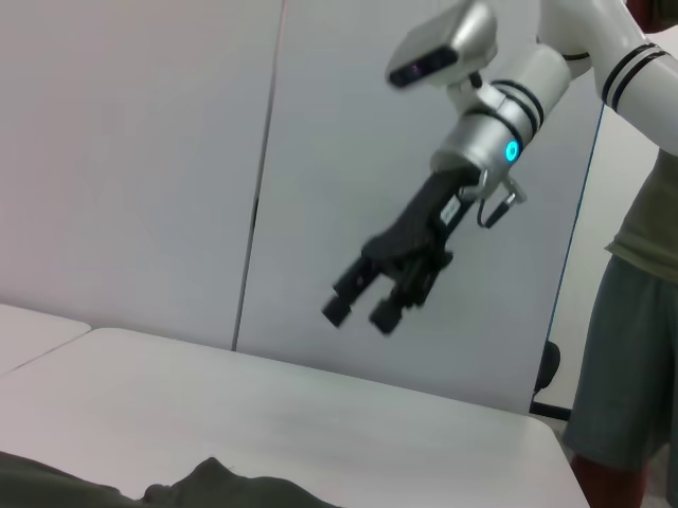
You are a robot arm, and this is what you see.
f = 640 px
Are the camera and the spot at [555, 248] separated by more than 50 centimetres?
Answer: Yes
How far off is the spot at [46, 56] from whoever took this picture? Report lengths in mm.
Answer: 838
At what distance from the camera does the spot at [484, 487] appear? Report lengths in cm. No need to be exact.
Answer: 60
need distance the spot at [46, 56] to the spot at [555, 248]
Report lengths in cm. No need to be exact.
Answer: 69
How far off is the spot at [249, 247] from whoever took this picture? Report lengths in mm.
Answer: 842
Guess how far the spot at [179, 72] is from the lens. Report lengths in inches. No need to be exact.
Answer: 32
